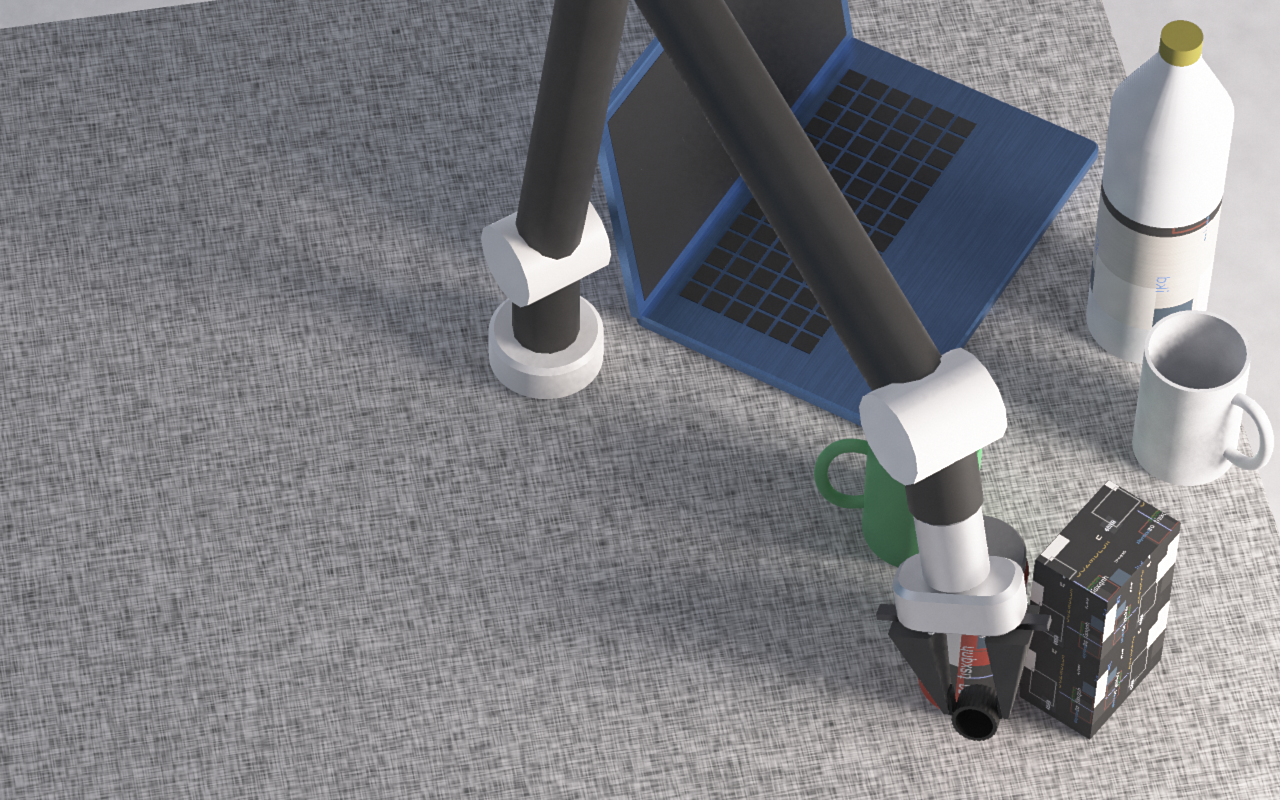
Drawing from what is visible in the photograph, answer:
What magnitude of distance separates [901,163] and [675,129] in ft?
0.717

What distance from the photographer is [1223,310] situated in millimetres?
5104

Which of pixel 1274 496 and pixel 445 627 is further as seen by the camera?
pixel 1274 496

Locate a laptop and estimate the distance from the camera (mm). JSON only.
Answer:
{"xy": [893, 160], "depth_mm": 4190}

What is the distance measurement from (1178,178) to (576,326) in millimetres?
456

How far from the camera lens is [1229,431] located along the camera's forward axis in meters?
3.980

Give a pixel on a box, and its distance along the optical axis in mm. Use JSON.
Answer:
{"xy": [1100, 608], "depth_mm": 3754}

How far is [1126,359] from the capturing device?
408.4 cm

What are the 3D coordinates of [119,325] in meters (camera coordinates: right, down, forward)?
(-0.386, -0.055, 4.095)

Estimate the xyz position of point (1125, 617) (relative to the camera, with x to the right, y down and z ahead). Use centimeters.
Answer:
(33.4, 15.0, 379.4)

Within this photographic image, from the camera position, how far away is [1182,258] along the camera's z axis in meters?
3.993

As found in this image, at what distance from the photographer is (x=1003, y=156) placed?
419.4 cm

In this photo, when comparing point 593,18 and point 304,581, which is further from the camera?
point 304,581

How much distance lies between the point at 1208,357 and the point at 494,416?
0.523m

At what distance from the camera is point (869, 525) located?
3.957 meters

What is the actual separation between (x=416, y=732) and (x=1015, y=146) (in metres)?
0.699

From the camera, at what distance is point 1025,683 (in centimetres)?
387.6

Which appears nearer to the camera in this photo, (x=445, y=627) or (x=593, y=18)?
(x=593, y=18)

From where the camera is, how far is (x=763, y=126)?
3.540 meters
